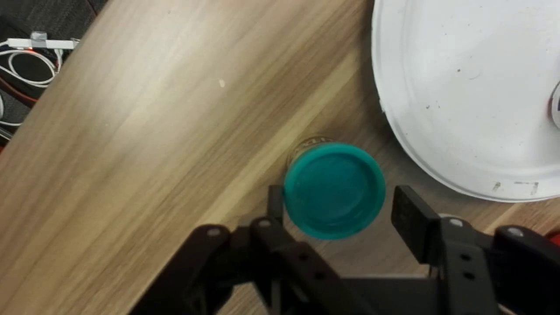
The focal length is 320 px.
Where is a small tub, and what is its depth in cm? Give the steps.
Pixel: (334, 190)
Edge pixels: (284, 178), (382, 205)
Size in pixels = sqrt((382 - 284)^2 + (205 - 178)^2) = 102 px
Actual size ≈ 5.1 cm
Depth = focal length * actual size / size in pixels = 320 * 5.1 / 102 = 16.0 cm
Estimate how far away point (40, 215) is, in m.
0.209
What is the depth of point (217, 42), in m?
0.185
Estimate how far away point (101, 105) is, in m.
0.191
